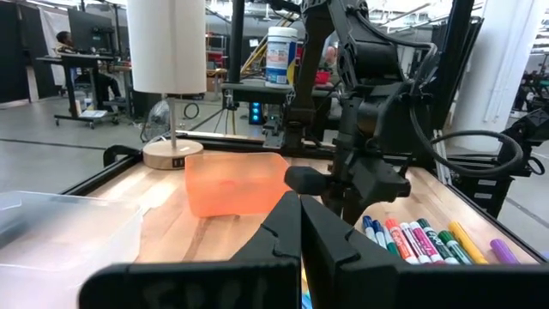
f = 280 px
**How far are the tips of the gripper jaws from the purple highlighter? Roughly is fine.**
369 mm.

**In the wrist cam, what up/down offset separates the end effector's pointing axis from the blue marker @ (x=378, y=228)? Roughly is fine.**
Down 166 mm.

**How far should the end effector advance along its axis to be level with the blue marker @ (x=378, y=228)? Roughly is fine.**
227 mm.

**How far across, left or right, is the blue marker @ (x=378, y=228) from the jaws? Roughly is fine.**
Right 128 mm.

